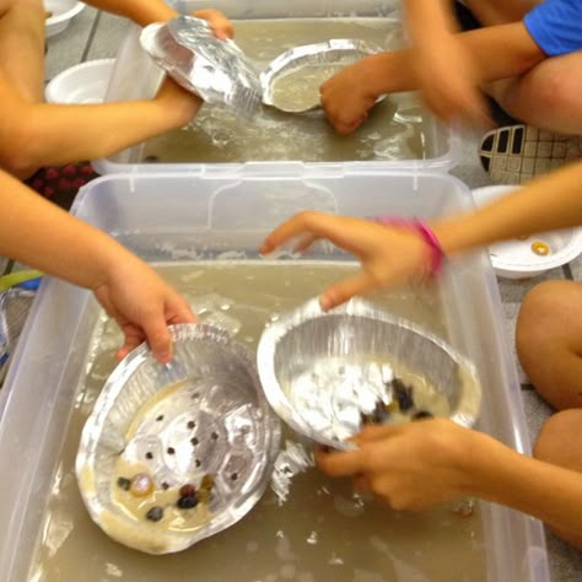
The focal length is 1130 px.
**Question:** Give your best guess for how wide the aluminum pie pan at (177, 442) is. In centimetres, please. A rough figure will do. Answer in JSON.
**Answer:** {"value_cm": 20}

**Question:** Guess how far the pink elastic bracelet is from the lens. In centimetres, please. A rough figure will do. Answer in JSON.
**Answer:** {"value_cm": 90}

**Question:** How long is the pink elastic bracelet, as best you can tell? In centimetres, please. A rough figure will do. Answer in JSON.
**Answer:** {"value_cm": 6}

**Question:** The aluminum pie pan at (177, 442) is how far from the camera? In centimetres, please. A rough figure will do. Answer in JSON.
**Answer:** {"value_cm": 99}

